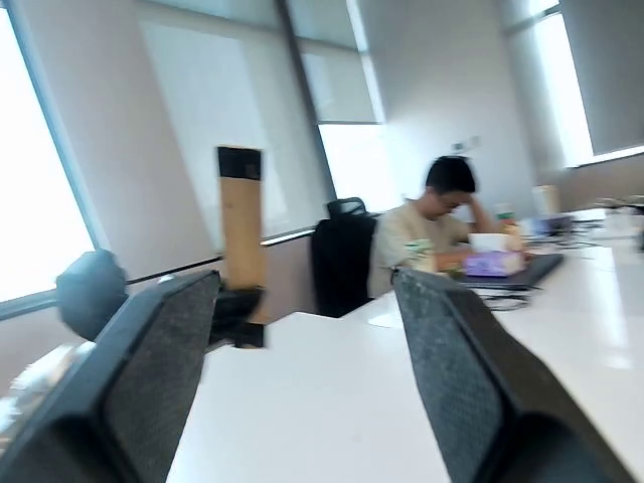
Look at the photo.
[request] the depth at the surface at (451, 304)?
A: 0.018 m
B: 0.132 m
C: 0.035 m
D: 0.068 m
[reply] D: 0.068 m
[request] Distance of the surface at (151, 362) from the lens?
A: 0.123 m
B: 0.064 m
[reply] B: 0.064 m
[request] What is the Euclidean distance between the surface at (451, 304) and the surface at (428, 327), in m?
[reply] 0.011 m
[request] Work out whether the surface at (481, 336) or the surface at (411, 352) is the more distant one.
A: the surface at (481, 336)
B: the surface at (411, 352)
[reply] B: the surface at (411, 352)
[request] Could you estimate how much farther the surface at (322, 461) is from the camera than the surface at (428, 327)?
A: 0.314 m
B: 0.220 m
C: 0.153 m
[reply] A: 0.314 m
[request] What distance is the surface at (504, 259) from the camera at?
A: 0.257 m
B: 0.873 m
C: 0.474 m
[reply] B: 0.873 m
